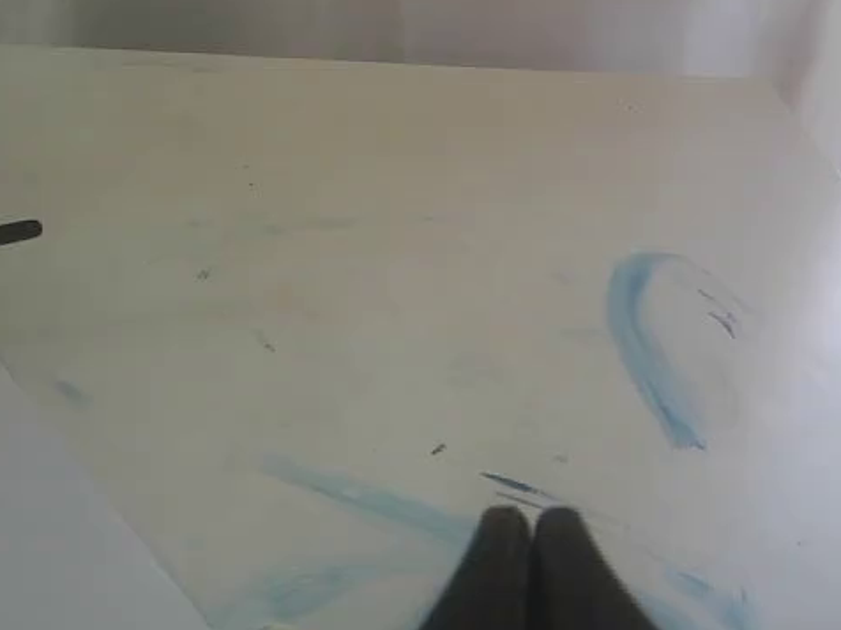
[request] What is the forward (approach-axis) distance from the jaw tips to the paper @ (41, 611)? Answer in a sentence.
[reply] The forward offset of the paper @ (41, 611) from the gripper's fingertips along the approach axis is 12.9 centimeters.
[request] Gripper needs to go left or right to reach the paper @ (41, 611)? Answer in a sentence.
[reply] To line up with the paper @ (41, 611), the gripper must shift left.
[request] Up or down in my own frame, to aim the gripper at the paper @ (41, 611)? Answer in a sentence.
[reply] In gripper coordinates, pointing straight at the paper @ (41, 611) requires the gripper to move down.
